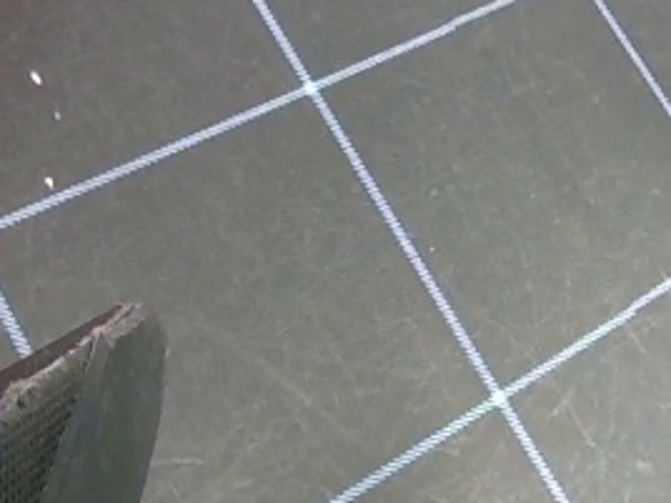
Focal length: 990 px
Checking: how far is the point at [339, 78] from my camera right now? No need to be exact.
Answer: 30 centimeters
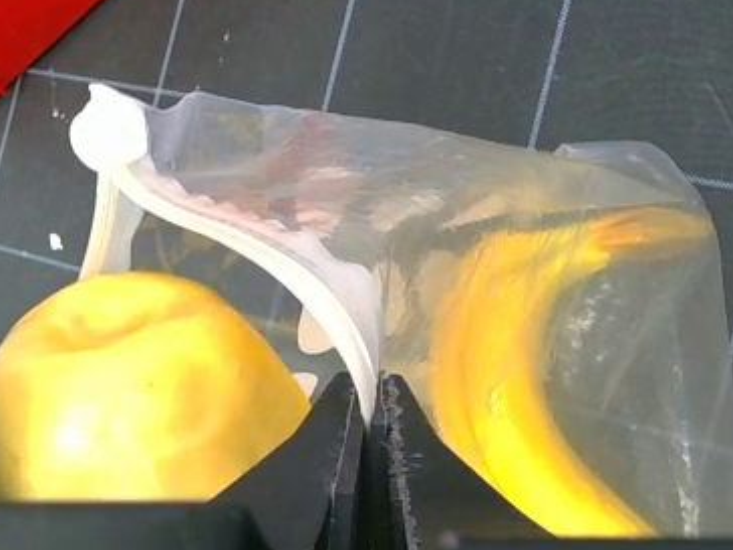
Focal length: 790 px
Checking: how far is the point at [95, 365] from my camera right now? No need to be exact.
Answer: 15 centimeters
